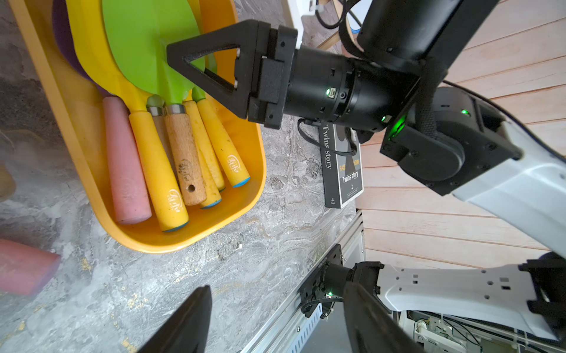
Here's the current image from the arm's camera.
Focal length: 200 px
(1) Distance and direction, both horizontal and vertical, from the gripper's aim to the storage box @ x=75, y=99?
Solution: 16.0cm to the left and 7.1cm up
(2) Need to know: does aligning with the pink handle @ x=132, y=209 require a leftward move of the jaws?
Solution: yes
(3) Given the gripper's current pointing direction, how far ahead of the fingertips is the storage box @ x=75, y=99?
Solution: 10.5cm
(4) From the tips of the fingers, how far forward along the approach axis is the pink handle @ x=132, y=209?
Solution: 6.7cm
